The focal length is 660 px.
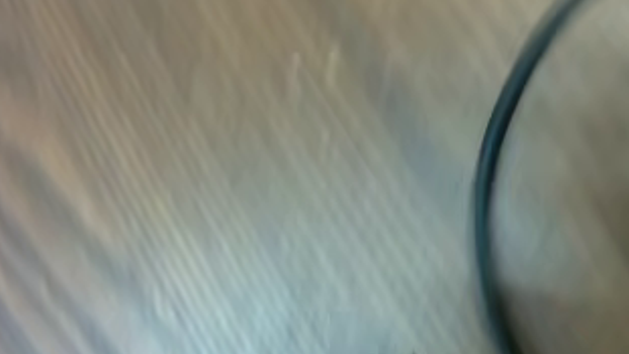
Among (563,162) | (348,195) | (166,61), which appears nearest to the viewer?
(563,162)

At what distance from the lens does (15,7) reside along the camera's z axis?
0.208 meters

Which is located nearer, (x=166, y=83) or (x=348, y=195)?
(x=348, y=195)

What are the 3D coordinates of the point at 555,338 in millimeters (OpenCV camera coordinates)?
(55, 37, 143)

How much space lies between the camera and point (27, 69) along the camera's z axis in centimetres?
20.6

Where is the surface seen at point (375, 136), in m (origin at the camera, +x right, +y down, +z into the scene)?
(0.015, -0.010, 0.161)

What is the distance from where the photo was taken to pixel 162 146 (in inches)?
7.35

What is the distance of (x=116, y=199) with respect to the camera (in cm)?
19.3

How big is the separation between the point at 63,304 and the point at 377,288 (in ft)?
0.310

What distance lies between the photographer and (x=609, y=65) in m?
0.137

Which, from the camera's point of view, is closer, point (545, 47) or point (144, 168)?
point (545, 47)

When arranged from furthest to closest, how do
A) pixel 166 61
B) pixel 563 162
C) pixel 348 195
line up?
pixel 166 61
pixel 348 195
pixel 563 162

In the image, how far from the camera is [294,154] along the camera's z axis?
0.558 feet

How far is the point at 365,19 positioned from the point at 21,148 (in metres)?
0.111

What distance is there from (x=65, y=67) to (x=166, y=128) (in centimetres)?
3.9

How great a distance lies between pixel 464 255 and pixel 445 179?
0.019 m

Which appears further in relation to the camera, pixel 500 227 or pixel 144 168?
pixel 144 168

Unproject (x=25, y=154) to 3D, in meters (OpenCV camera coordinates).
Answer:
(-0.083, -0.007, 0.206)

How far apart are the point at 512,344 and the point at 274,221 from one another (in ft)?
0.219

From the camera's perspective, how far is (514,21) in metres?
0.146

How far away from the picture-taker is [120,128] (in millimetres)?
192

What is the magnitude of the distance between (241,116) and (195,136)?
0.049 ft

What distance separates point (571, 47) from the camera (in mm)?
141
